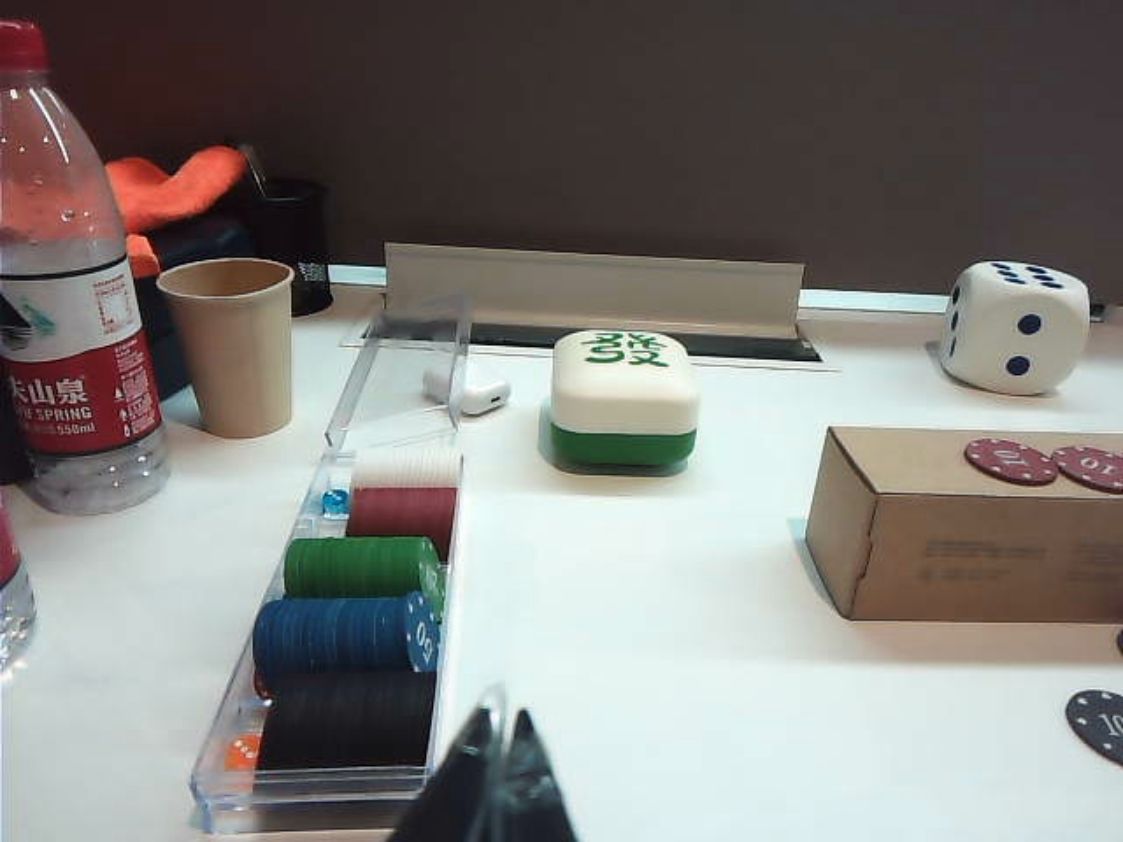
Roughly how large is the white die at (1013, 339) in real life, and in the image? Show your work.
Physical span ≈ 10.0 cm
Edge pixels: (1003, 392), (1028, 265)
Span in pixels = √((1028 − 1003)² + (392 − 265)²) = 129 px
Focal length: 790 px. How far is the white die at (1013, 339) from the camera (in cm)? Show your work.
Distance from the camera = focal length × physical span / span in pixels = 790 × 10.0 / 129 = 61.2 cm
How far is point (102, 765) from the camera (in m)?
0.277
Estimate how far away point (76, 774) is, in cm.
27.3
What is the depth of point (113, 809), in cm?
26.2
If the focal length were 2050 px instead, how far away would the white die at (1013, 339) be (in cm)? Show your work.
Distance from the camera = focal length × physical span / span in pixels = 2050 × 10.0 / 129 = 158.9 cm
